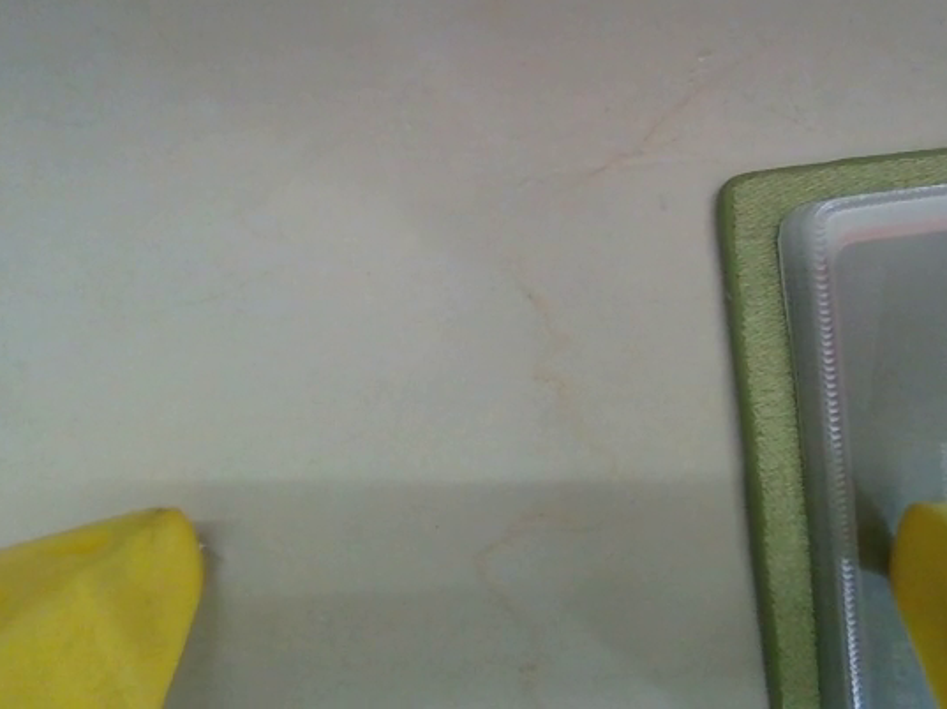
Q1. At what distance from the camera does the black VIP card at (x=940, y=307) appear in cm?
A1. Approximately 10.1 centimetres.

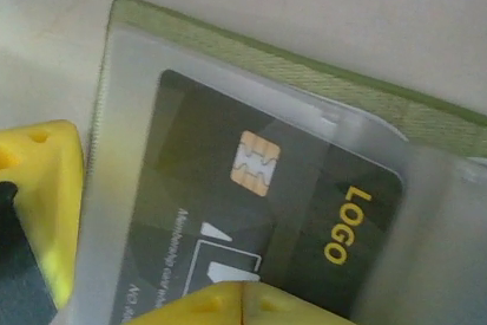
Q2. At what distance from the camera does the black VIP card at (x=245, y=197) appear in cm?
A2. Approximately 10.3 centimetres.

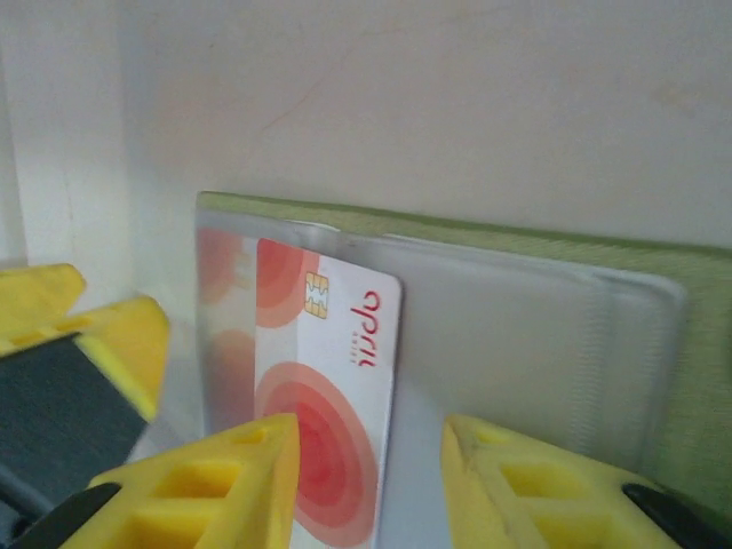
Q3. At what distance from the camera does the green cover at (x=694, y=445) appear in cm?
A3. Approximately 7.4 centimetres.

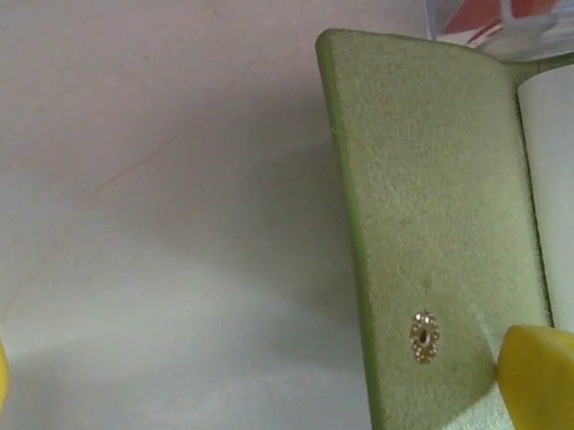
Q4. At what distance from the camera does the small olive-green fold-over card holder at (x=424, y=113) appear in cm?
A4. Approximately 9.0 centimetres.

